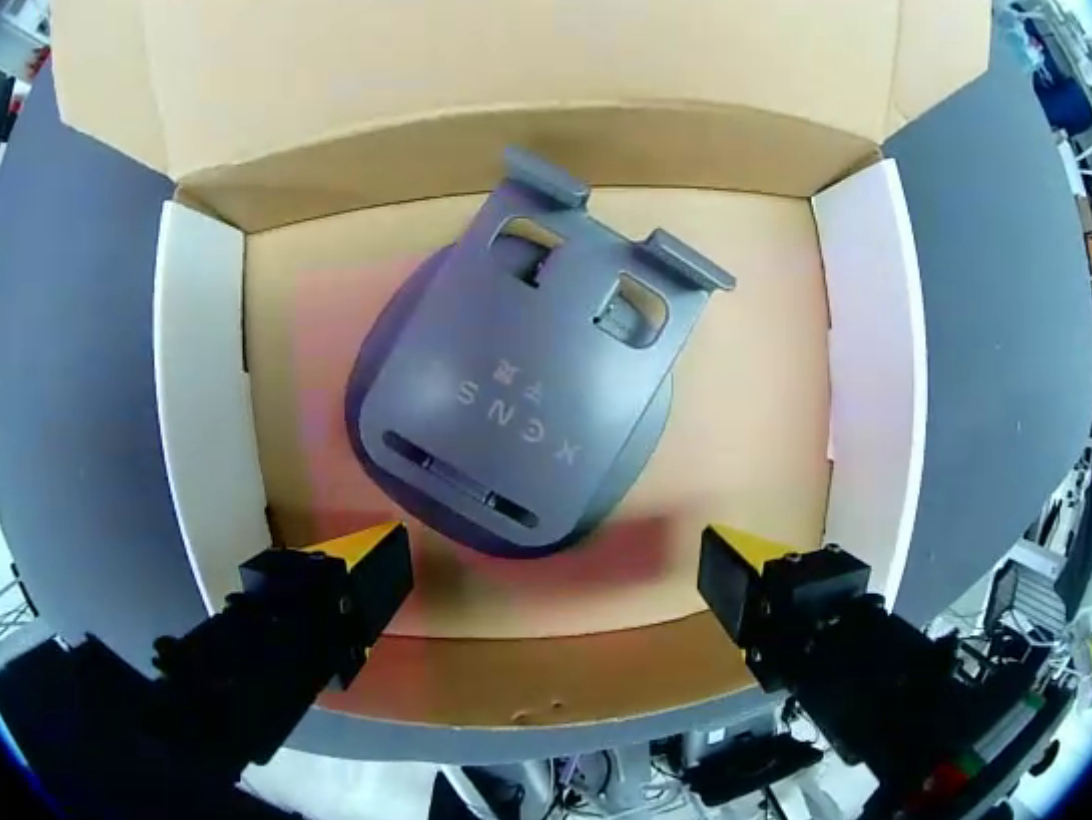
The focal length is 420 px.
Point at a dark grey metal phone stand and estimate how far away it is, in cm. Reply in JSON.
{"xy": [515, 391], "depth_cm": 8.9}
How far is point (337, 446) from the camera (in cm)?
10.9
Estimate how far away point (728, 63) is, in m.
0.062
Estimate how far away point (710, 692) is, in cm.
8.3
